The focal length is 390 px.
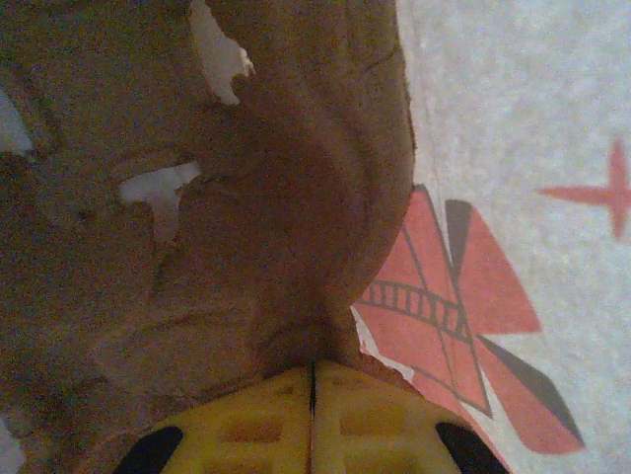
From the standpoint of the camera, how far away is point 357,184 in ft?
0.321

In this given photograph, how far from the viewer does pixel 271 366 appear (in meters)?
0.108

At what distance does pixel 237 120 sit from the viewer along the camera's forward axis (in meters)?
0.107

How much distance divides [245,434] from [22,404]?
0.072 m

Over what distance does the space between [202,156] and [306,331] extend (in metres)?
0.057

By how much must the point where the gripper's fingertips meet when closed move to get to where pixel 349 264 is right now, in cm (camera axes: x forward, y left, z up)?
(0.9, -0.9, 2.8)

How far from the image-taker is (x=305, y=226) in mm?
107

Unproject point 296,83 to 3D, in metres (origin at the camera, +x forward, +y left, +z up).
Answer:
(0.089, 0.003, 0.036)

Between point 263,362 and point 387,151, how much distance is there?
0.066 metres

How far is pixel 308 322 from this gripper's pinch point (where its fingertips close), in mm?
18

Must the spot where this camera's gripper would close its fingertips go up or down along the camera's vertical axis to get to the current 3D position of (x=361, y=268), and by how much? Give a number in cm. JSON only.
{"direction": "up", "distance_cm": 2.7}

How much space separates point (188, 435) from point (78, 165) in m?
0.077

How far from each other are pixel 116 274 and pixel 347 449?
7.8 cm

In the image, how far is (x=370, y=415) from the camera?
0.071m

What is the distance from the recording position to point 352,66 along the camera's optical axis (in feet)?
0.288

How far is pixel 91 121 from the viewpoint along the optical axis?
0.099 metres

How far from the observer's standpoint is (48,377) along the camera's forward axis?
10.3 cm

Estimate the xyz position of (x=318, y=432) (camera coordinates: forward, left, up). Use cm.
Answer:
(6.1, -0.1, -3.1)

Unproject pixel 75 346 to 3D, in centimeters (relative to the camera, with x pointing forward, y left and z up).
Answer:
(10.1, 6.2, -2.8)

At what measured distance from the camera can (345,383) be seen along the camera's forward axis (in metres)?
0.079

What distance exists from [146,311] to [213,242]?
0.025 m
